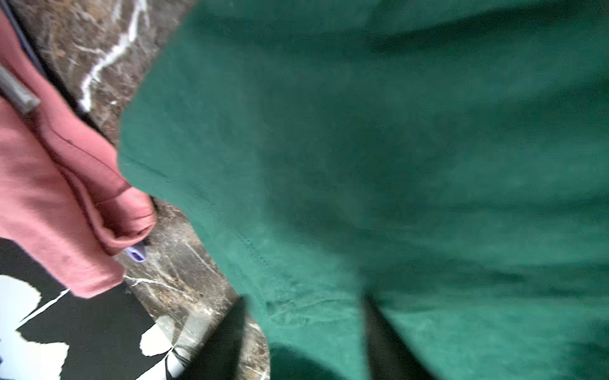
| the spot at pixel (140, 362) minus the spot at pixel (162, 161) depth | 23.9 centimetres |
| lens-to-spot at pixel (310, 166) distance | 8.6 centimetres |
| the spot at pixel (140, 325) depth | 35.7 centimetres |
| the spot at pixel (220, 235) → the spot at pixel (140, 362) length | 40.3 centimetres |
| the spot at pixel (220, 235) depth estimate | 13.3 centimetres |
